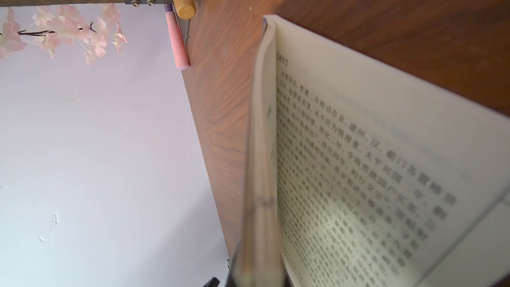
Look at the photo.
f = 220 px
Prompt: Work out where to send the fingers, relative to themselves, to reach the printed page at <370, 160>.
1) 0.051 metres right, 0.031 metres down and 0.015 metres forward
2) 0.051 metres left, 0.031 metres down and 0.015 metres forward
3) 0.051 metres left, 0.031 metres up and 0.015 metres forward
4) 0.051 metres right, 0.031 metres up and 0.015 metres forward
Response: 4) 0.051 metres right, 0.031 metres up and 0.015 metres forward

